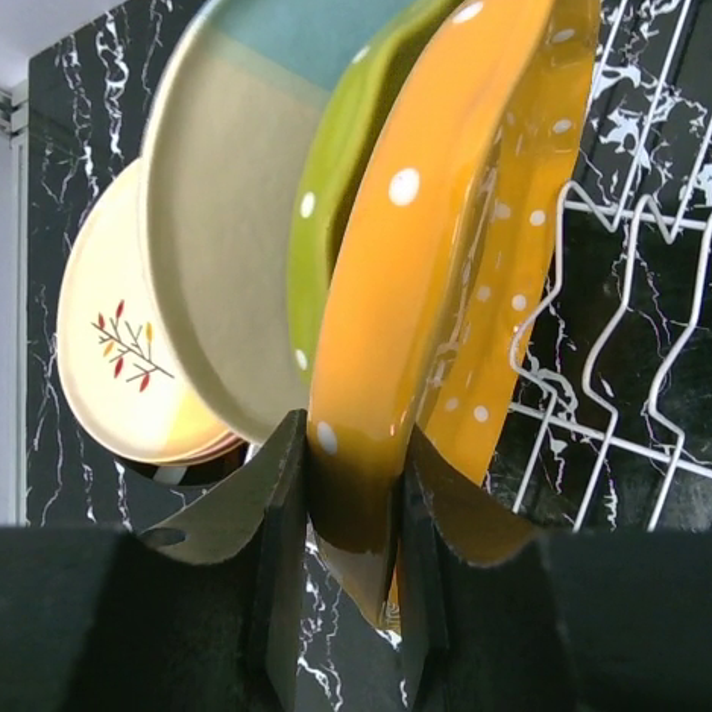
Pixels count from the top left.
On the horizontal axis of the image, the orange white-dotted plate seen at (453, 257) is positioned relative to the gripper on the right.
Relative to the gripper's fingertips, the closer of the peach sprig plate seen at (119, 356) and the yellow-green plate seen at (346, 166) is the yellow-green plate.
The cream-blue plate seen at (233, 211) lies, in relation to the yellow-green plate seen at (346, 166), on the left side of it in the image.
